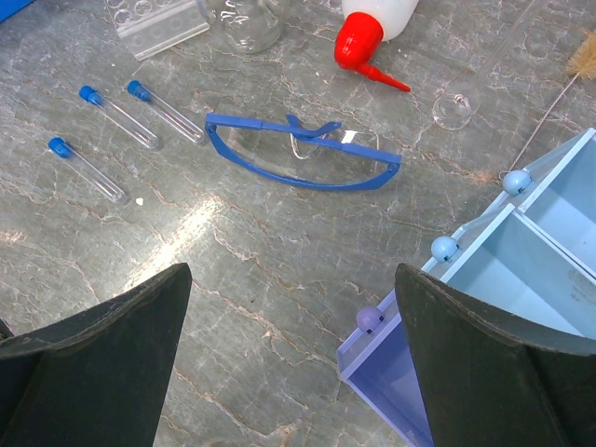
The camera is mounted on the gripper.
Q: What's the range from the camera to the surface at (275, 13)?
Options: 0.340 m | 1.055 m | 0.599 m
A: 0.340 m
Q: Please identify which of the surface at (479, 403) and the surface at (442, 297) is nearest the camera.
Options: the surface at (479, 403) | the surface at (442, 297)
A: the surface at (479, 403)
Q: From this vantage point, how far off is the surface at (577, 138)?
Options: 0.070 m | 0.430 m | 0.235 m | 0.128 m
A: 0.235 m
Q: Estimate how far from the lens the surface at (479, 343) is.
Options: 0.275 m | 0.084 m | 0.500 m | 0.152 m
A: 0.084 m
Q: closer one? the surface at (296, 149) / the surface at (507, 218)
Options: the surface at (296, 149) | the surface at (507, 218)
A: the surface at (507, 218)
